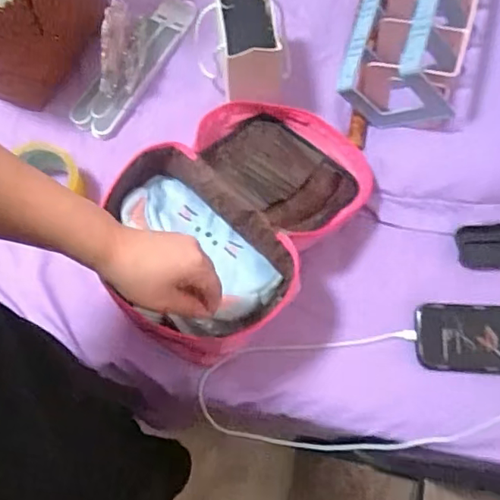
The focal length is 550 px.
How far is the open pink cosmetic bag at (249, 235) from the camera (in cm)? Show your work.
Endpoints: (310, 112), (142, 331)
True size ≈ 34.6 cm
Size in the image = √((310 − 142)² + (331 − 112)²) = 276 px
Depth = focal length × true size ÷ size in the image = 550 × 34.6 ÷ 276 = 68.9 cm
